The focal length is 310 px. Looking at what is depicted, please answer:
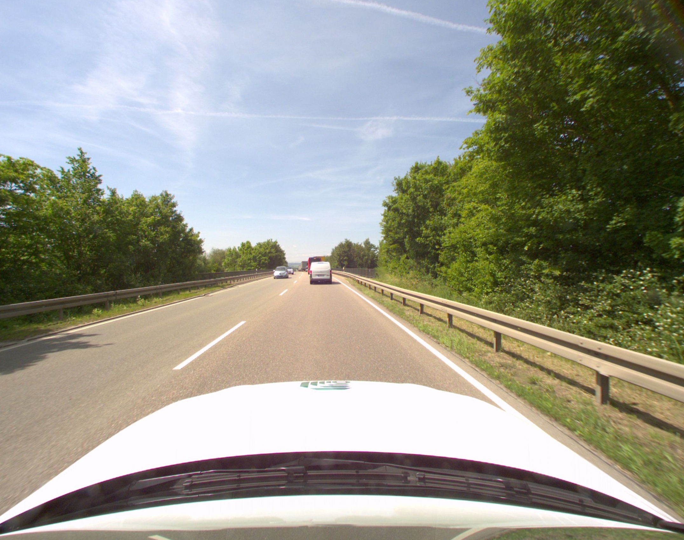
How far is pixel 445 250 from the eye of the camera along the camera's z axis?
14.3 meters

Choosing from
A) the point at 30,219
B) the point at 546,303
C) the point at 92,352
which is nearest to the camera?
the point at 92,352

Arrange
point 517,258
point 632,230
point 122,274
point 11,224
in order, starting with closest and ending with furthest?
1. point 632,230
2. point 517,258
3. point 11,224
4. point 122,274

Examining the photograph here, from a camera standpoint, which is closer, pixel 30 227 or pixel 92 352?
pixel 92 352

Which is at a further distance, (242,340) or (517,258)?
(517,258)

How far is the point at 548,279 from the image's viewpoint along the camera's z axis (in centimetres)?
817

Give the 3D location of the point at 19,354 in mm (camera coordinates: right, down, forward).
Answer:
(-6028, 1570, 5366)

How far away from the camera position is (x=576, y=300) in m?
7.46

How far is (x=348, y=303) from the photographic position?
12.3m

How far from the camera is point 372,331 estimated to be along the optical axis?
7.16 meters

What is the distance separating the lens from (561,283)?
807 centimetres

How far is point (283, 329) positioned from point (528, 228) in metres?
6.12

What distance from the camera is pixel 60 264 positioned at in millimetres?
15209

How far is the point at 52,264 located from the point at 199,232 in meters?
16.2

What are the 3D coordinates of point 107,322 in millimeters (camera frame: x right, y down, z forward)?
(-6912, 1539, 8617)

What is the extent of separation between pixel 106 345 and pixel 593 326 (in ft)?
32.2

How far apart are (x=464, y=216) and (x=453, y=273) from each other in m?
4.41

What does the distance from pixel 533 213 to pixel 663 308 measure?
106 inches

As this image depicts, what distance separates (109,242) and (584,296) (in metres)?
19.4

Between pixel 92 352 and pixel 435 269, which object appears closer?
pixel 92 352

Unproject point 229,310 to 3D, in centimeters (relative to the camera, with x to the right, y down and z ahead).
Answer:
(-405, 143, 1071)

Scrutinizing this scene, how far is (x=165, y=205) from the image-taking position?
72.6ft

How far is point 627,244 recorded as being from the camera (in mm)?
6301
